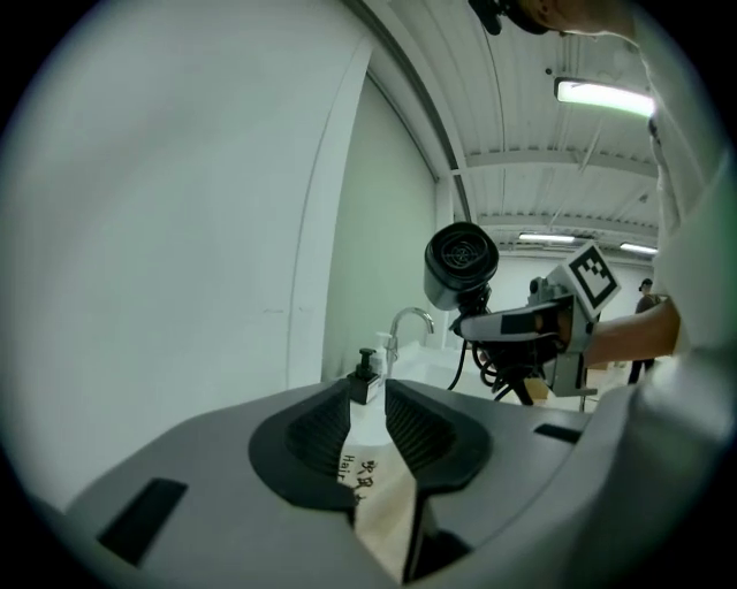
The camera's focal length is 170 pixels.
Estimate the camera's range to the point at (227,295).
approx. 24.2 centimetres
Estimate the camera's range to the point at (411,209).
approx. 124.2 centimetres
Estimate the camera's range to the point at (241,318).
approx. 26.2 centimetres
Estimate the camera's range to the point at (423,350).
approx. 100.9 centimetres
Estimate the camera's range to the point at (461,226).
approx. 16.6 centimetres
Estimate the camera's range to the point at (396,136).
approx. 102.3 centimetres
